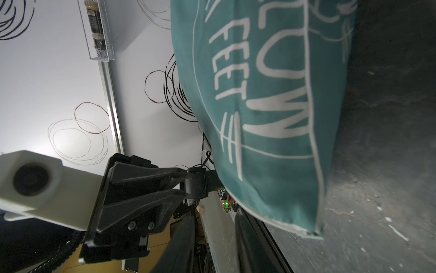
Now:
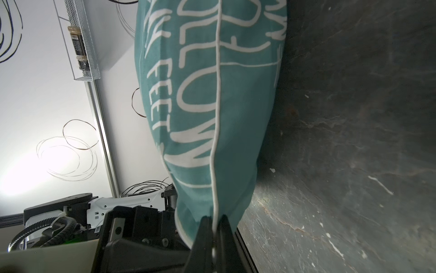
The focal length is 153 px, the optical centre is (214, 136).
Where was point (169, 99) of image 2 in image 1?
[245, 64]
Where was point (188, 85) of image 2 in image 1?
[271, 47]
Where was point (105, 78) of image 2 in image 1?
[119, 60]
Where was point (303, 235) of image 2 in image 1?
[352, 220]
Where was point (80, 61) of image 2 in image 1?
[96, 39]
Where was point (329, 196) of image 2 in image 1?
[394, 179]
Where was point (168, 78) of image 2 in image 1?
[244, 41]
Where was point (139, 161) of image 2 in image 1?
[149, 148]
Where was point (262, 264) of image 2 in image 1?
[290, 249]
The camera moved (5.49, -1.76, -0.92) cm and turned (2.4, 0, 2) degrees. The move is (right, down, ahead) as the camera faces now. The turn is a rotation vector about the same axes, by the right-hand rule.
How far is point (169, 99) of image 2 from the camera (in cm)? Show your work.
Same point in image 1: (245, 64)
Lens distortion: small, but non-square pixels can throw off triangulation
Estimated depth ~ 11.4 cm
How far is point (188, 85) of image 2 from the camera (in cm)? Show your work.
Same point in image 1: (271, 47)
Lens distortion: small, but non-square pixels can throw off triangulation
Estimated depth ~ 11.2 cm
